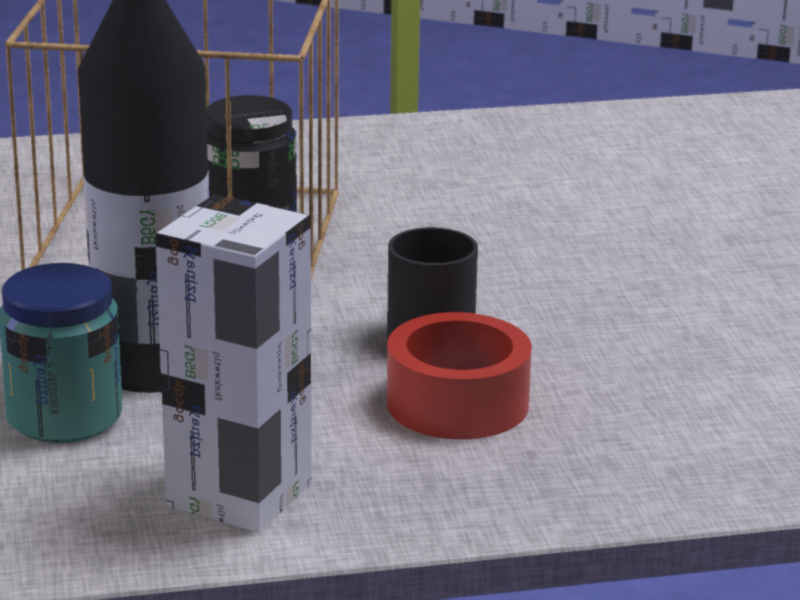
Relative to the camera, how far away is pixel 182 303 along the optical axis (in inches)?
53.83

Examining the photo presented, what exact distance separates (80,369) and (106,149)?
15.2 centimetres

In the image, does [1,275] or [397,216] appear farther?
[397,216]

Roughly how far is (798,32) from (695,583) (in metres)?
2.065

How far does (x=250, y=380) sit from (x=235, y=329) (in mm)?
35

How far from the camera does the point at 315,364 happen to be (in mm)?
1624

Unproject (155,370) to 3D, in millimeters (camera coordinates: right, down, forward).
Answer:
(-176, 51, 1574)

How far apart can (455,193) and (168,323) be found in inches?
22.78

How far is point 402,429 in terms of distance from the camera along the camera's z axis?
5.050 ft

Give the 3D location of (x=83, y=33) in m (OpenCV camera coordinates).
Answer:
(-0.697, -0.587, 4.821)

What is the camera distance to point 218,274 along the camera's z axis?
4.413 feet

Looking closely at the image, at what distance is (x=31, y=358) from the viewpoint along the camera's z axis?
1.482 metres

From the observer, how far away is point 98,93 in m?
1.488

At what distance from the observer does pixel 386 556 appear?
1.393 meters

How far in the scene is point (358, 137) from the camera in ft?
6.647

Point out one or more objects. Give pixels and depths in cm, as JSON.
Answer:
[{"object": "jar", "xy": [60, 352], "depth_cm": 147.8}]

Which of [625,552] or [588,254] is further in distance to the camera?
[588,254]

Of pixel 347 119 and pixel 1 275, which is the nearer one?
pixel 1 275
